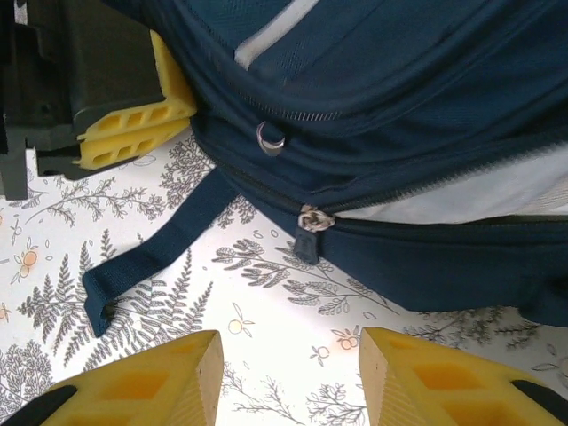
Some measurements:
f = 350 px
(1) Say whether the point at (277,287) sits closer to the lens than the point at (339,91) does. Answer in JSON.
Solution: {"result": false}
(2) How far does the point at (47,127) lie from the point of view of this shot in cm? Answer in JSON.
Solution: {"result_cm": 12.3}
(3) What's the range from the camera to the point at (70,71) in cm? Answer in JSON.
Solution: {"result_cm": 13.1}
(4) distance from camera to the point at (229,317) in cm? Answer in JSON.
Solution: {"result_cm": 20.0}
